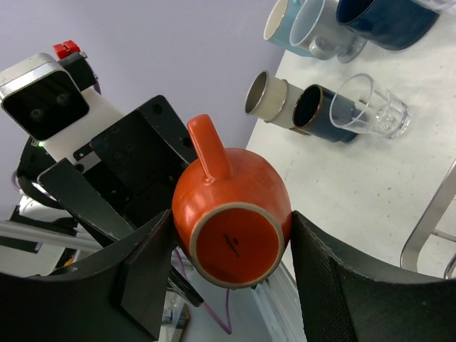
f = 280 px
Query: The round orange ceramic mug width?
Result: ~0.053m.
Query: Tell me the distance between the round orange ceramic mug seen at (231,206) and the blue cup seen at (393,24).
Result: ~0.337m.
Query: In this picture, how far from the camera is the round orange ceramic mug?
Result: ~0.104m.
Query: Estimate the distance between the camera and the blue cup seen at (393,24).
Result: ~0.318m.
